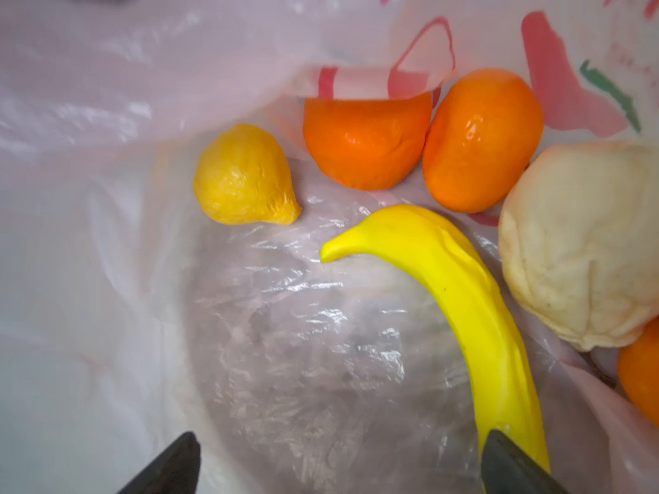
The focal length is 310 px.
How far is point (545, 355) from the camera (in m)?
0.151
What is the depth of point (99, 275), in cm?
21.8
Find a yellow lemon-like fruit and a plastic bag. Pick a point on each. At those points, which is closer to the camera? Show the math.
Yellow lemon-like fruit: at (243, 189), depth ~ 16.1 cm
Plastic bag: at (97, 309), depth ~ 21.1 cm
Compare the depths: 16.1 < 21.1
Answer: yellow lemon-like fruit
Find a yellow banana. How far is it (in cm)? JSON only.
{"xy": [405, 233], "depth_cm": 14.8}
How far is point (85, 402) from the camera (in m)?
0.194
